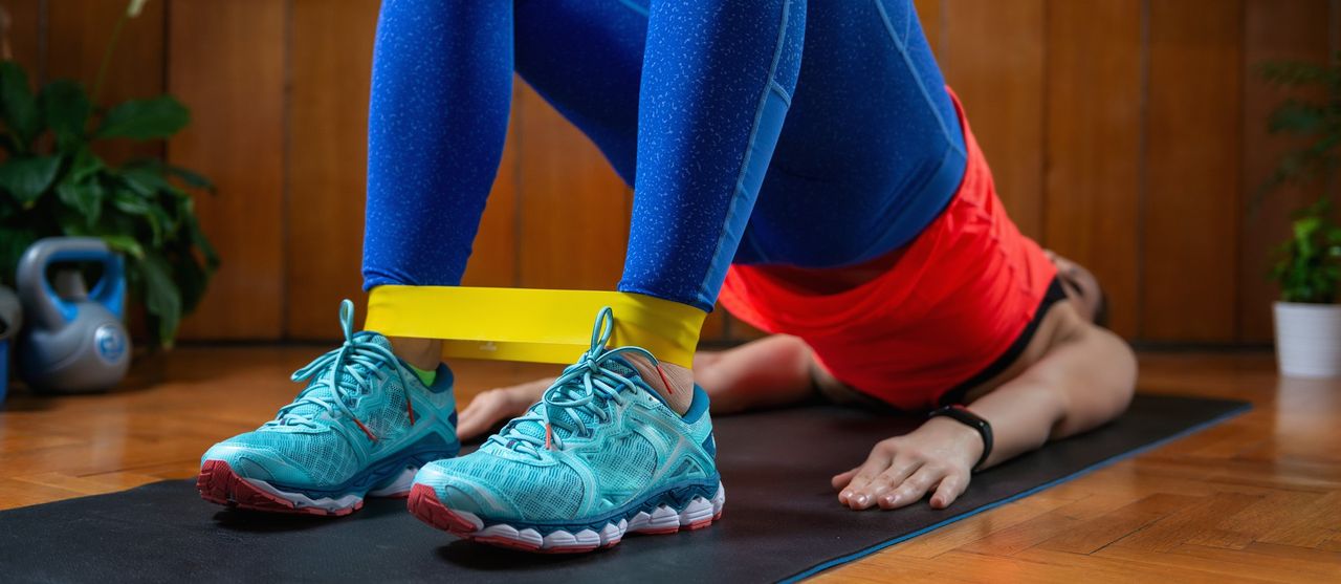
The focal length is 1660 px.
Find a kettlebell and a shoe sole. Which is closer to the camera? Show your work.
Kettlebell: at (71, 319), depth ≈ 247.0 cm
Shoe sole: at (562, 537), depth ≈ 115.9 cm
Depths: 115.9 < 247.0
Answer: shoe sole
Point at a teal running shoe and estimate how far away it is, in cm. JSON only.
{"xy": [580, 464], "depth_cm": 116.4}
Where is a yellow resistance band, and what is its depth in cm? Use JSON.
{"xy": [531, 321], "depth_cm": 126.1}
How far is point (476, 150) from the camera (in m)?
1.338
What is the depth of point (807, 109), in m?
1.408
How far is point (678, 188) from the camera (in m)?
1.182
